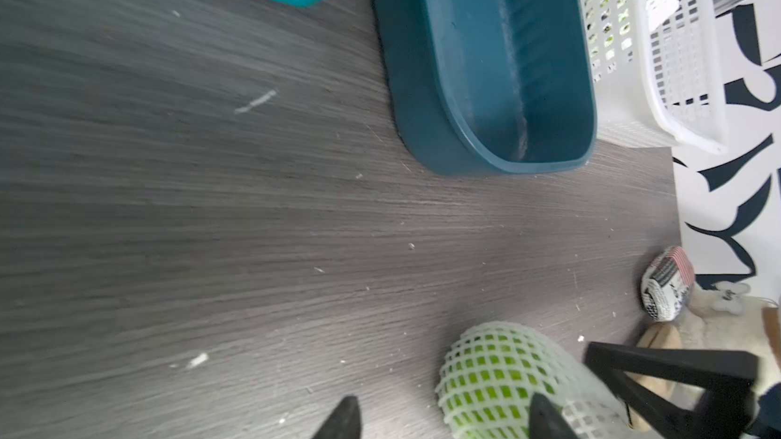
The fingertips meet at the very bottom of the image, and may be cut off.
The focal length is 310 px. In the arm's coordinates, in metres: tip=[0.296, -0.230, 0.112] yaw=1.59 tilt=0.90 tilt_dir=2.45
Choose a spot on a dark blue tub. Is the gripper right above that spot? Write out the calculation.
Dark blue tub: pixel (482, 28)
Where the gripper would land: (325, 362)
Gap right in the image ≈ 0.115 m
Gap up in the image ≈ 0.243 m
Image right, in the arm's axes = (cos(yaw), sin(yaw)) = (cos(1.59), sin(1.59)) = (-0.019, 1.000)
Image up, in the arm's axes = (-sin(yaw), cos(yaw)) = (-1.000, -0.019)
Move = gap right × image right + gap up × image up = 0.115 × (-0.019, 1.000) + 0.243 × (-1.000, -0.019) = (-0.245, 0.110) m
Target = tip + move = (0.296, -0.230) + (-0.245, 0.110) = (0.051, -0.120) m
Distance to move = √((-0.245)² + 0.110²) = 0.269 m
Lined up (within 0.02 m)? 0.269 ≥ 0.02, so no
